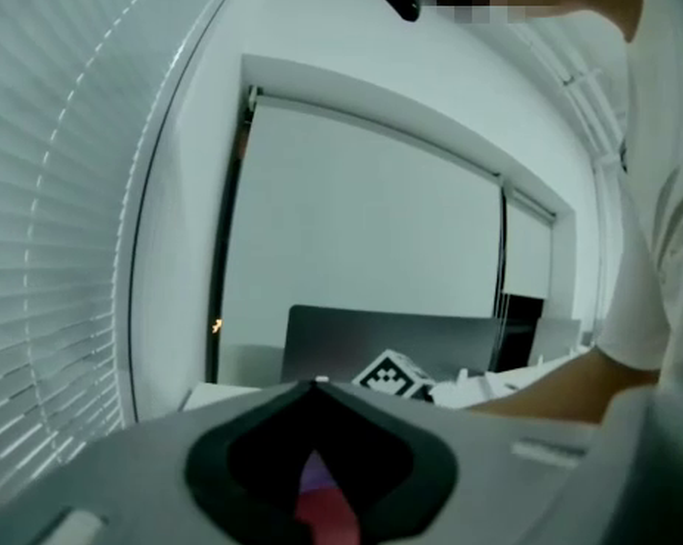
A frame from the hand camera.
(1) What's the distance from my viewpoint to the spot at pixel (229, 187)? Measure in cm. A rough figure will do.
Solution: 65 centimeters.
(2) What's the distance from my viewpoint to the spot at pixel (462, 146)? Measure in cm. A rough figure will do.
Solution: 93 centimeters.
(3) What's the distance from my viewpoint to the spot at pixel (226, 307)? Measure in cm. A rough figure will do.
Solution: 63 centimeters.
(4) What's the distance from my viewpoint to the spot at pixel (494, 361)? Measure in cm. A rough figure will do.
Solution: 112 centimeters.
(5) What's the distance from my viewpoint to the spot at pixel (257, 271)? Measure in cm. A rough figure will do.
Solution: 67 centimeters.
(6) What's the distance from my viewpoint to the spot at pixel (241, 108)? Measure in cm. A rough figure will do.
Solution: 64 centimeters.
